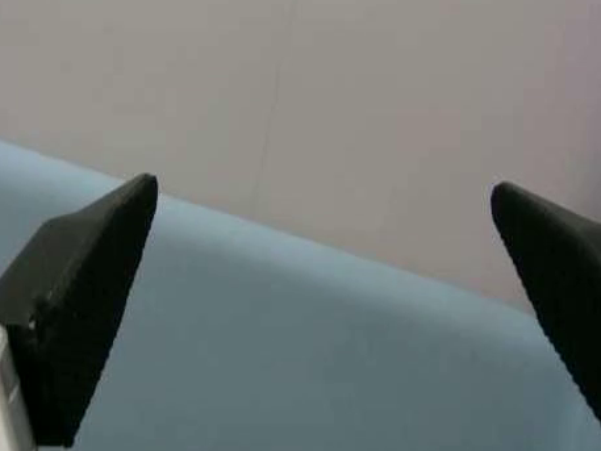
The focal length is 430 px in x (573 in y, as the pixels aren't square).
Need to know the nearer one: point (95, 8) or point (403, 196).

point (95, 8)

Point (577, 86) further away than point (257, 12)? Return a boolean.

True

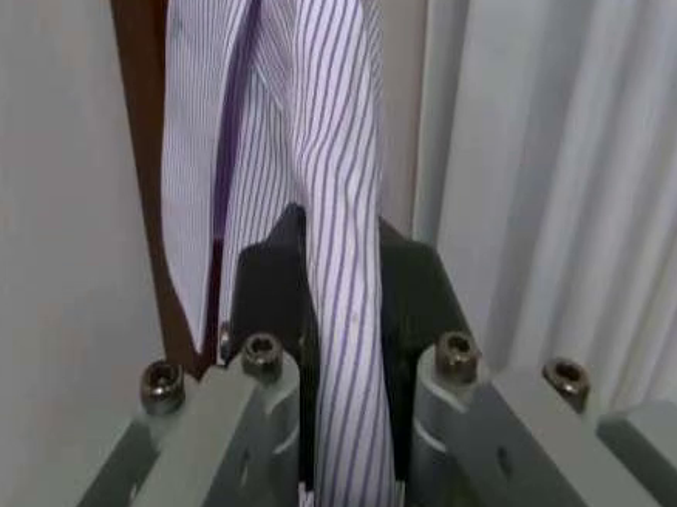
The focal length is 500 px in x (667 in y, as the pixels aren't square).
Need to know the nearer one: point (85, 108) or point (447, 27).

point (85, 108)

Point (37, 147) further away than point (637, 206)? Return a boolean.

False

